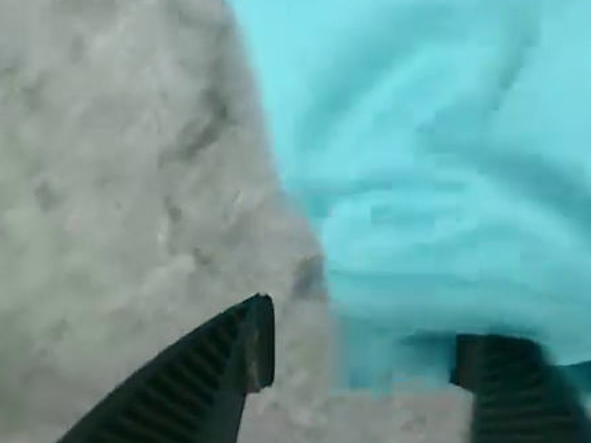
Q: distance camera the surface at (x=492, y=64)
(Unit: cm)
A: 10.7 centimeters.
Q: Quick one: depth of the shirt at (x=454, y=99) in cm?
A: 11.0 centimeters.
Q: How far into the scene is the surface at (x=303, y=224), counting from the camera in cm?
A: 13.9 centimeters.
Q: the depth at the surface at (x=318, y=132) in cm?
A: 11.8 centimeters.
